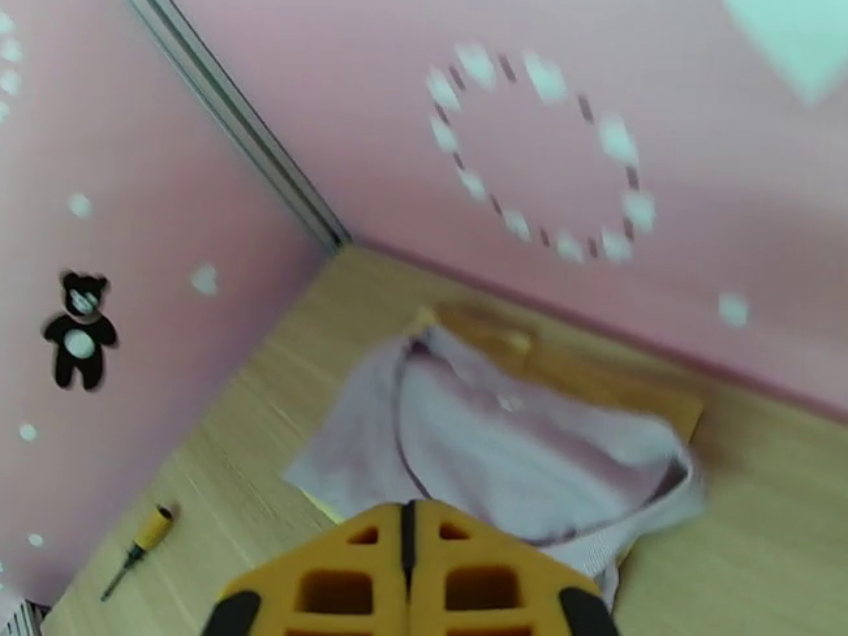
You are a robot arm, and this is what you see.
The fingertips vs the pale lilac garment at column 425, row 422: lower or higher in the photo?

lower

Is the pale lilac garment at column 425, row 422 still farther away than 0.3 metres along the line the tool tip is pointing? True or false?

false

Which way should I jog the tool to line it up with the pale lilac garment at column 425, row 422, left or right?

right

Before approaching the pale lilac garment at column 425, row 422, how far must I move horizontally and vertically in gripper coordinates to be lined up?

right by 0.012 metres / down by 0.193 metres

